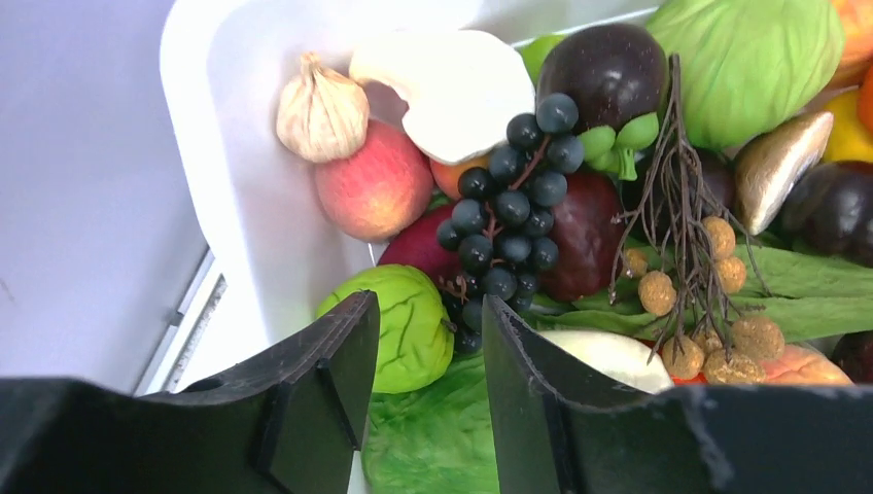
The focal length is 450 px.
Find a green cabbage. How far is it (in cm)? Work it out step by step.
Location: (416, 340)
Edge pixels: (356, 275), (435, 379)
Apparent span = sqrt((435 - 356)^2 + (379 - 275)^2) = 131 px
Actual span ≈ 6.3 cm
Depth = focal length * actual span / apparent span = 450 * 6.3 / 131 = 21.6 cm
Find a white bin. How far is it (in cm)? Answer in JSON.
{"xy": [235, 41], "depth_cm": 18.3}
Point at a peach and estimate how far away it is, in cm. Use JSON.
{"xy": [374, 185], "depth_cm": 24.6}
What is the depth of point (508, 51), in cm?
23.9
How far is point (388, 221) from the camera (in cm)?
25.7
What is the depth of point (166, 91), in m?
0.172
